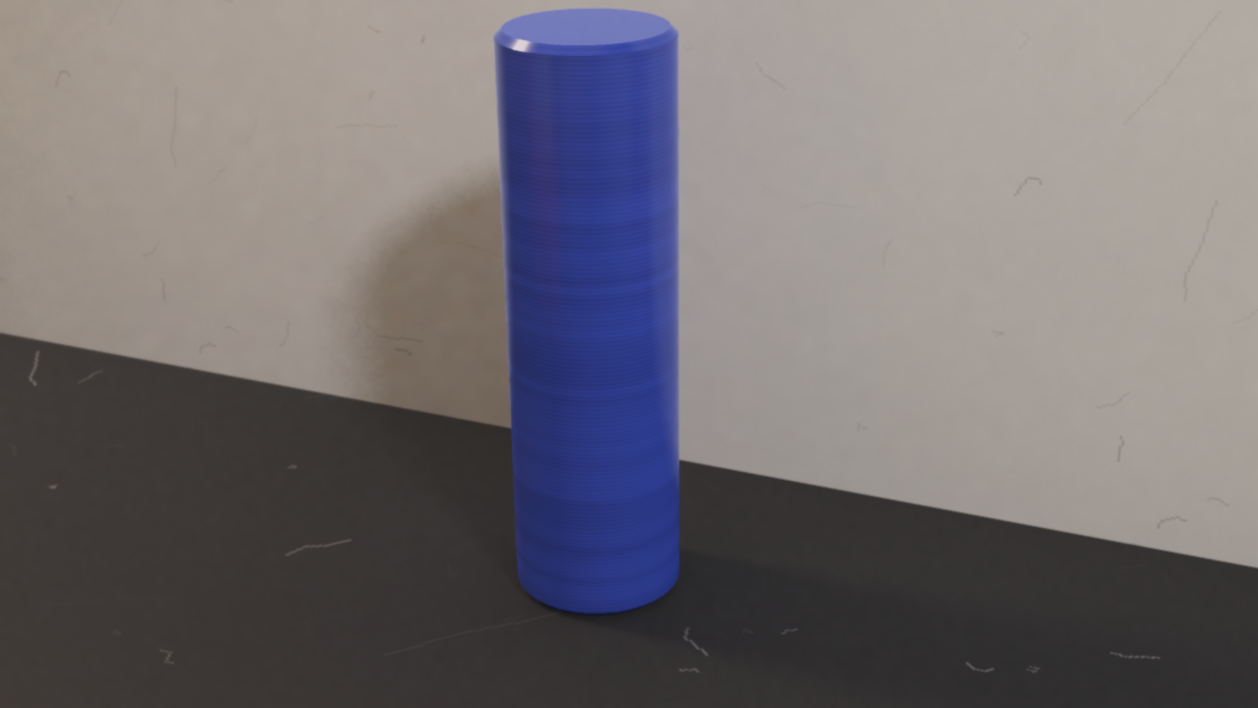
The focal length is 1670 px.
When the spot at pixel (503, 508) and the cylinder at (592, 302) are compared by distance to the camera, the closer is the cylinder at (592, 302).
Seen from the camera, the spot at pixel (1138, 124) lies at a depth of 24.8 cm.
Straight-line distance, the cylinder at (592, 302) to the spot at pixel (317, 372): 11.2 cm.
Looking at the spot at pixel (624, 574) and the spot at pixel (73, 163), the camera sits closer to the spot at pixel (624, 574).
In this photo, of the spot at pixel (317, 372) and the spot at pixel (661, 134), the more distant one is the spot at pixel (317, 372).
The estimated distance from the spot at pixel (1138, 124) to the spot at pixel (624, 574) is 10.2 cm.
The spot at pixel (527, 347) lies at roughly 24.1 cm from the camera.
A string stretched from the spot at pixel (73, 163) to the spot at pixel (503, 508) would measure 12.1 cm.
